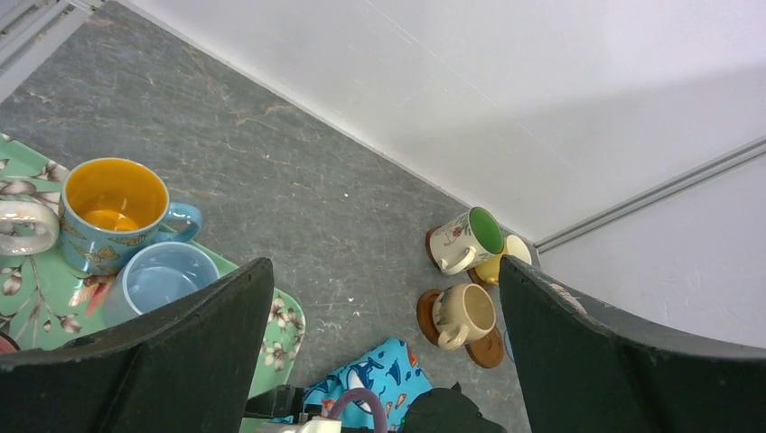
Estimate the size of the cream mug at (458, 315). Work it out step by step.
Physical size ≈ 11.4 cm
Edge pixels: (435, 325), (492, 302)
Size in the image = √((492 − 435)² + (325 − 302)²) = 61 px
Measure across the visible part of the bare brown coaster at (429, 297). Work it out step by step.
Physical size ≈ 8.8 cm
Edge pixels: (426, 339), (429, 290)
Size in the image = √((429 − 426)² + (339 − 290)²) = 49 px
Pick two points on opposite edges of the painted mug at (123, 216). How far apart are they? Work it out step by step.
Physical size ≈ 9.7 cm
Edge pixels: (98, 159), (139, 250)
Size in the image = √((139 − 98)² + (250 − 159)²) = 100 px
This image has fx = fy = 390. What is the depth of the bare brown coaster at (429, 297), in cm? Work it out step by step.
Depth = focal length × physical size / size in the image = 390 × 8.8 / 49 = 70.0 cm
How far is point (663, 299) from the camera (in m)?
0.842
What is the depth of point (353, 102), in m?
0.778
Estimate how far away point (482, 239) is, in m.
0.794
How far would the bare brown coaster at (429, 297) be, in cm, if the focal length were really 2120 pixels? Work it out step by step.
Depth = focal length × physical size / size in the image = 2120 × 8.8 / 49 = 380.7 cm
